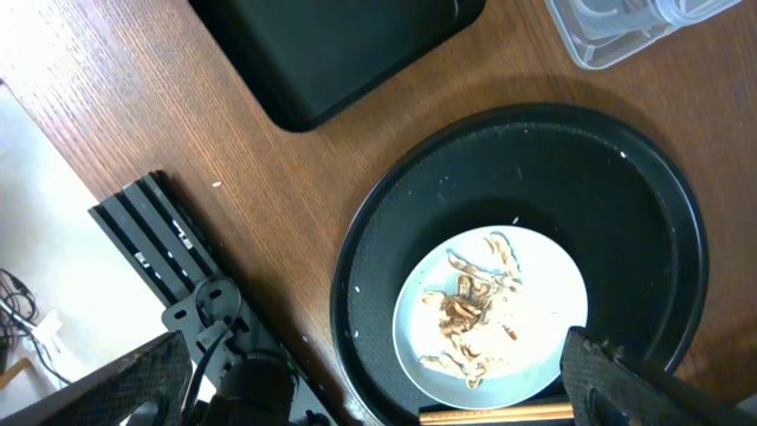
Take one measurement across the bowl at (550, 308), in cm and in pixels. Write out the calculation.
Physical size ≈ 18.9 cm
Edges: (444, 402), (531, 231)
Apparent size = √((531 − 444)² + (402 − 231)²) = 192 px
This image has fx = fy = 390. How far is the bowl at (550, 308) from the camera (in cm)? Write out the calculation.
Distance = focal length × physical size ÷ apparent size = 390 × 18.9 ÷ 192 = 38.4 cm
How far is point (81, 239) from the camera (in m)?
1.052
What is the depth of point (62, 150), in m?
0.314
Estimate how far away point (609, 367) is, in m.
0.076
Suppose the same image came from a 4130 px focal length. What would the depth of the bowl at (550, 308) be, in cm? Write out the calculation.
Distance = focal length × physical size ÷ apparent size = 4130 × 18.9 ÷ 192 = 406.5 cm
